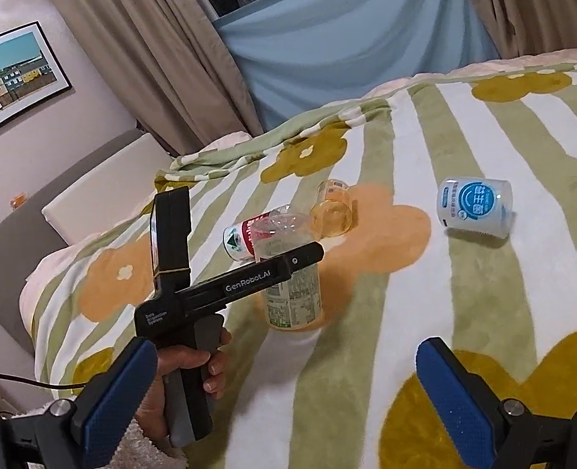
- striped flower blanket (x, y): (510, 312)
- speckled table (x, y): speckled table not found
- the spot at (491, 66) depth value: 67.0 centimetres
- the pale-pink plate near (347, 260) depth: not in frame
